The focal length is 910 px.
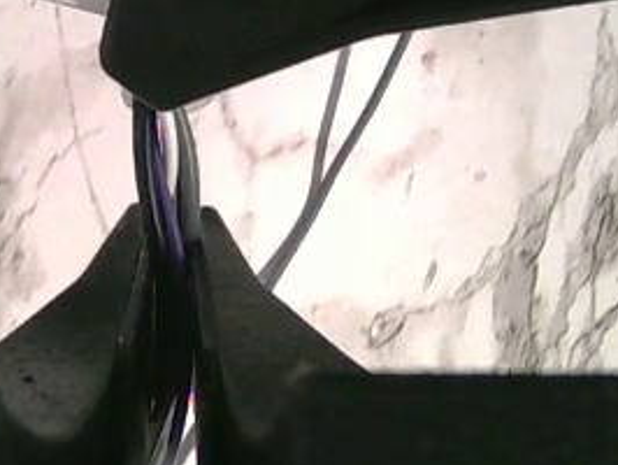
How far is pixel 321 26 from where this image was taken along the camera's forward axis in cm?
9.5

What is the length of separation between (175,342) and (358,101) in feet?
0.44

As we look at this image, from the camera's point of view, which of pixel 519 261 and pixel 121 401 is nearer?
pixel 121 401

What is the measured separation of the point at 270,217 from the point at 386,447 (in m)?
0.20

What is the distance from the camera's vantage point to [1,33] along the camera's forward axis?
0.654 feet

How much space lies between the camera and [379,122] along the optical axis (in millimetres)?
246

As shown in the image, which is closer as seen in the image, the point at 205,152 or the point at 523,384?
the point at 523,384

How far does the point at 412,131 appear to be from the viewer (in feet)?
0.82

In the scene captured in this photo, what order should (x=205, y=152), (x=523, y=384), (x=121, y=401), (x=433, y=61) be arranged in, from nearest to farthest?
1. (x=523, y=384)
2. (x=121, y=401)
3. (x=205, y=152)
4. (x=433, y=61)

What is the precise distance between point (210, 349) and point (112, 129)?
134 millimetres

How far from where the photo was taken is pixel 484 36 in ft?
0.85

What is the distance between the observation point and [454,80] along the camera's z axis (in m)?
0.26

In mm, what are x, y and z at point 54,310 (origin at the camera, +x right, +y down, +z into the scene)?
(-28, 9, 98)

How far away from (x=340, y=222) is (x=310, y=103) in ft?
0.10

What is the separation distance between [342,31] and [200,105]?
129 mm

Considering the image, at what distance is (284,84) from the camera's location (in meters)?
0.23

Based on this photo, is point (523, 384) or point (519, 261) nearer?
point (523, 384)

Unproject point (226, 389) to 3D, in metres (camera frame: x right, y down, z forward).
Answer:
(-0.007, 0.013, 0.078)

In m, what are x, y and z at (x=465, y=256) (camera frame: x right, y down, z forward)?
(0.042, 0.006, 0.261)

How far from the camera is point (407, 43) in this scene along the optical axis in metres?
0.25

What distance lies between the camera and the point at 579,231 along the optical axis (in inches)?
10.93

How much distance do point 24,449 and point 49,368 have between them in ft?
0.14

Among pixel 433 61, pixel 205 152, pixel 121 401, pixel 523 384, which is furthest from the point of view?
pixel 433 61
